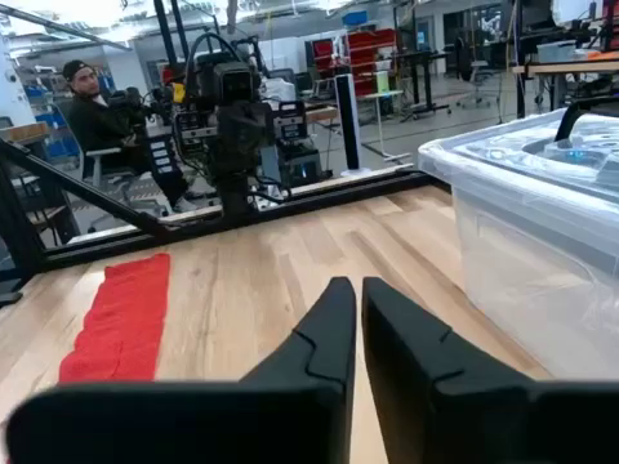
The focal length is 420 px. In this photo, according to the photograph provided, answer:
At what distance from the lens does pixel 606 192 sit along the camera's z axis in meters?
0.20

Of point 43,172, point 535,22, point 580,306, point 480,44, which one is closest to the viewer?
point 580,306

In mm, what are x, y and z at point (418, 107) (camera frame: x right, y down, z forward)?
(1295, -1478, 4932)

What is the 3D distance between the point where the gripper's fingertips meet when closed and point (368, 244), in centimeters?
47.4

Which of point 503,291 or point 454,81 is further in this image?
point 454,81

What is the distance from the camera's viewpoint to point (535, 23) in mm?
3460

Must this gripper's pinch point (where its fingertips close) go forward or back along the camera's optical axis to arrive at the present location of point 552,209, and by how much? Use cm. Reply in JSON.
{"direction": "forward", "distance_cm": 11.2}

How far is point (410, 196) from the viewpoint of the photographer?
0.73 metres

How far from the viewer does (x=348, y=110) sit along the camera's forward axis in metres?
3.50

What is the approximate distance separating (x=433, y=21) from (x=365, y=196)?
186.17 inches

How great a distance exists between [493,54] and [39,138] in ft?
15.59

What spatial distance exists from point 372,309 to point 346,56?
477.2 centimetres

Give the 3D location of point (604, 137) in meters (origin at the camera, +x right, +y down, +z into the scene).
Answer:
(0.202, -0.065, 0.280)

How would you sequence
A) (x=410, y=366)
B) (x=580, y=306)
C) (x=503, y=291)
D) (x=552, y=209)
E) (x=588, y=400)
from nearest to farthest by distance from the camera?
(x=588, y=400) < (x=410, y=366) < (x=552, y=209) < (x=580, y=306) < (x=503, y=291)

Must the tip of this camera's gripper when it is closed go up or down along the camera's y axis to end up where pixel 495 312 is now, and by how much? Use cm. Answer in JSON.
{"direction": "down", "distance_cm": 5.4}

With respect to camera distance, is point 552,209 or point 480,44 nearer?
point 552,209

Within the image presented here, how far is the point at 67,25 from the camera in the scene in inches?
157.11

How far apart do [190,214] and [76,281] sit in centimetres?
22.6

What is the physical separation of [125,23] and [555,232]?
476.9 cm

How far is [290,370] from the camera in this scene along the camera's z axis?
6.1 centimetres

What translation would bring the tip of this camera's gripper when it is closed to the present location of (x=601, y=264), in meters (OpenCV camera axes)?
(0.152, 0.000, 0.122)

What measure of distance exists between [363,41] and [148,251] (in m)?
4.37

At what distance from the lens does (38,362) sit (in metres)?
0.46

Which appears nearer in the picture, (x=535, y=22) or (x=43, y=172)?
(x=43, y=172)

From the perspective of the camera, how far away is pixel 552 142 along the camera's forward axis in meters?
0.31

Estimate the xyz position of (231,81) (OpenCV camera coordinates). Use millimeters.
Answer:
(-106, -204, 570)

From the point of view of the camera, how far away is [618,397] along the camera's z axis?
0.03 m
